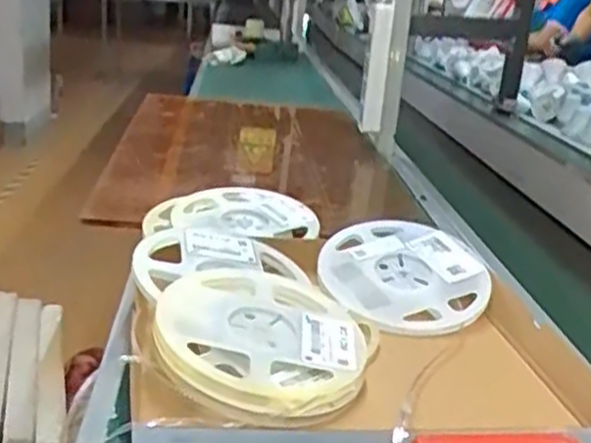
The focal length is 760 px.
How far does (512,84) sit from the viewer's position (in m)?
1.550

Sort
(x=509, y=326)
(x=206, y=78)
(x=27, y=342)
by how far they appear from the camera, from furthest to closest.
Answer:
(x=206, y=78), (x=27, y=342), (x=509, y=326)

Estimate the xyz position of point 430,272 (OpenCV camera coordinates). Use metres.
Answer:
(0.144, 0.055, 0.821)

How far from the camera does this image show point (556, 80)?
2.254 metres

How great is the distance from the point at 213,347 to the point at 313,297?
0.134 m

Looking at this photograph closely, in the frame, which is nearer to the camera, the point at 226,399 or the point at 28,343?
the point at 226,399

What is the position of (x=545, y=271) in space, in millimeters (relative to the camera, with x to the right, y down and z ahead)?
(506, 102, 1568)

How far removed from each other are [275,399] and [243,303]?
12.5 cm

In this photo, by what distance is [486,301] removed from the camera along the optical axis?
0.785m

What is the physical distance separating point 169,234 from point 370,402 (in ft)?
0.953

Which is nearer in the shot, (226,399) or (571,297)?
(226,399)

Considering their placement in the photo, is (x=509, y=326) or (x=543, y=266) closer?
(x=509, y=326)

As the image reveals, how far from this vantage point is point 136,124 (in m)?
1.641

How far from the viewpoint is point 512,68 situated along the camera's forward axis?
1.544 metres

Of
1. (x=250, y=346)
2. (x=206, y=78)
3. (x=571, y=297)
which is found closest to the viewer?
(x=250, y=346)

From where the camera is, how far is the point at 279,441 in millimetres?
502

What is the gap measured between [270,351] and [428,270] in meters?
0.274

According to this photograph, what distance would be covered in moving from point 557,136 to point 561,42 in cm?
91.7

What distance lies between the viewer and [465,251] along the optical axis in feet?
2.791

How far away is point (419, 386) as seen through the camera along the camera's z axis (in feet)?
2.099

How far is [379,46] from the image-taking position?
1.416 metres

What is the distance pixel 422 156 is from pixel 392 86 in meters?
0.168

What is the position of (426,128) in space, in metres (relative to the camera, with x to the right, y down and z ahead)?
(0.256, -0.181, 1.504)
